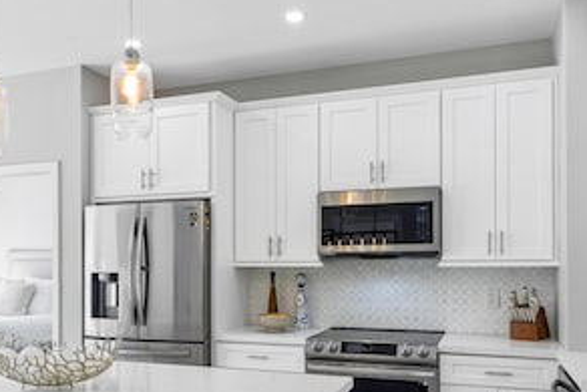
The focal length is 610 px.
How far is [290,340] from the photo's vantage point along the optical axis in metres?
3.71

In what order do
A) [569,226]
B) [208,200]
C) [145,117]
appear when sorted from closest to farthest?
[145,117]
[569,226]
[208,200]

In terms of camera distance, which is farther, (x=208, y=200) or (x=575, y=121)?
(x=208, y=200)

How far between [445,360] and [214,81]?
2.70 metres

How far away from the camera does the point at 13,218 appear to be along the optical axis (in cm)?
586

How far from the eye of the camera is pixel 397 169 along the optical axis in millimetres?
3908

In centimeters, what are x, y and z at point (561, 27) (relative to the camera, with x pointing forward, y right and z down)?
(357, 144, -89)

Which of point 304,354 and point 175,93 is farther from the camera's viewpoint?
point 175,93

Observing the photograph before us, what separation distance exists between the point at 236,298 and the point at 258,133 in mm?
1163

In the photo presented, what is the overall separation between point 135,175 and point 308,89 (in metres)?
1.40

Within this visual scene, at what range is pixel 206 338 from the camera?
382 cm

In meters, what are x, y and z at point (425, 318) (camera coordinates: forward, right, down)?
(4.10, 0.88, 0.84)

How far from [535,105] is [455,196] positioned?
0.66 m

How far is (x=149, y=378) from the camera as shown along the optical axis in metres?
2.22

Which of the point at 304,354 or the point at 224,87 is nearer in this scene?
the point at 304,354

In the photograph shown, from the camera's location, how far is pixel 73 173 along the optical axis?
4256 millimetres

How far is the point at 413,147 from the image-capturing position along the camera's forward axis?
3892 millimetres

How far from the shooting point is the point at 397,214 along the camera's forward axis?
3819mm

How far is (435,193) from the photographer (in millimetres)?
3746

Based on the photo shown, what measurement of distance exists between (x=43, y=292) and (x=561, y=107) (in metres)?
4.62

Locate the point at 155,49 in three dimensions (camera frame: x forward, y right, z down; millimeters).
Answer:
(4078, -921, -947)

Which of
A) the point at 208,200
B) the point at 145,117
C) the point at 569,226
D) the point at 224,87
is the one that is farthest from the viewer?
the point at 224,87

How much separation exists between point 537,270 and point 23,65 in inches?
148
